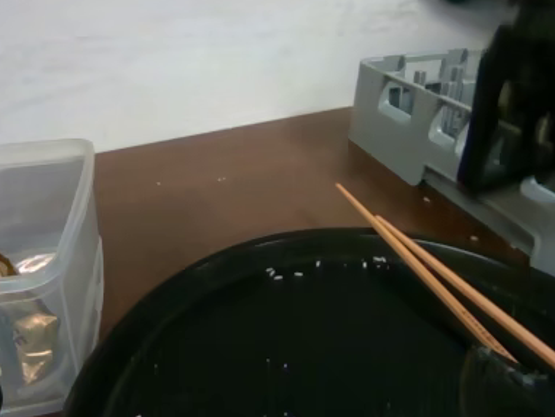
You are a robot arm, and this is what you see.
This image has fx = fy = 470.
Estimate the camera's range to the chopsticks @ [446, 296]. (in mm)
I'd say 352 millimetres.
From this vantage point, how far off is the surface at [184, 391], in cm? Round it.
Close to 29 centimetres.
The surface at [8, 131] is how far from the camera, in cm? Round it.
Depth: 54 centimetres.
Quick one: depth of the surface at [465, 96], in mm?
I'd estimate 670 millimetres.
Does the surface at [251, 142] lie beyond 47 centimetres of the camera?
Yes
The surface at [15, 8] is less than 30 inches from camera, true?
Yes
